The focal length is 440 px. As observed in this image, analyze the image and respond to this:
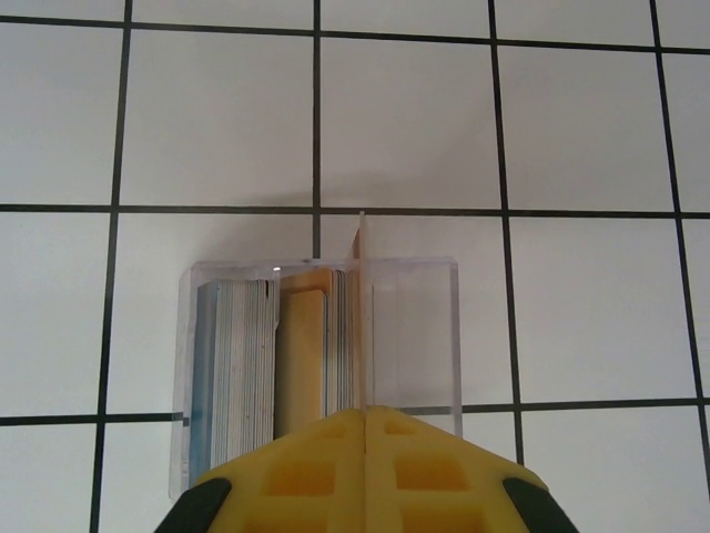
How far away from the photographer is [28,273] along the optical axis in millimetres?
207

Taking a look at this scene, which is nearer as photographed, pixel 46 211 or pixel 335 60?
pixel 46 211

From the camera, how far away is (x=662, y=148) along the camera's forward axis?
0.24 metres

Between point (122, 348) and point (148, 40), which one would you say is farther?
point (148, 40)

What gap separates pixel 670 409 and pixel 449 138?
182 millimetres

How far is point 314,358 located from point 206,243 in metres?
0.09

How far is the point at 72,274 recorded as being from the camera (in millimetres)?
209

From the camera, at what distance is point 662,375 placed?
22.6 centimetres

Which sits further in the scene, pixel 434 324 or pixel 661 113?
pixel 661 113

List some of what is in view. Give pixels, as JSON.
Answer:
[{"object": "clear tray", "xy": [427, 333]}]

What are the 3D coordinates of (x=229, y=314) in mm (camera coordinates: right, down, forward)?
(-46, 16, 159)

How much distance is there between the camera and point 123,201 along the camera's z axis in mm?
215

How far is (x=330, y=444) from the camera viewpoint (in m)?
0.07

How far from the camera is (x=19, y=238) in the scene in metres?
0.21

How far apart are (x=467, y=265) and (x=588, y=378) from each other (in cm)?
8.4

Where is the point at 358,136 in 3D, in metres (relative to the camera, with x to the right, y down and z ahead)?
(0.002, -0.071, 0.230)

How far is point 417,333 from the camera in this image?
0.22 m

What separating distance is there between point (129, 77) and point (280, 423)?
0.628ft
